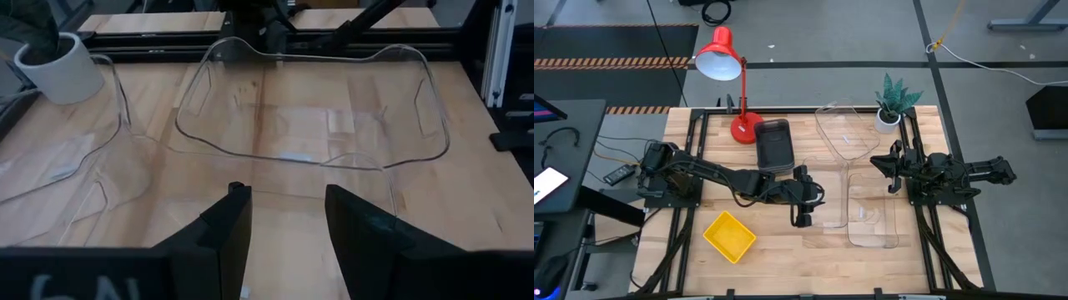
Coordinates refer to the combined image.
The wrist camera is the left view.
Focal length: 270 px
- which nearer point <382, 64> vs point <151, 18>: point <382, 64>
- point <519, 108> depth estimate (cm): 39
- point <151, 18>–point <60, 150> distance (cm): 36
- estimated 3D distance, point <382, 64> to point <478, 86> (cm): 15
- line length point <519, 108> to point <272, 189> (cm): 38
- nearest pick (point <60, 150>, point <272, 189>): point <272, 189>
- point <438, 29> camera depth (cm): 48
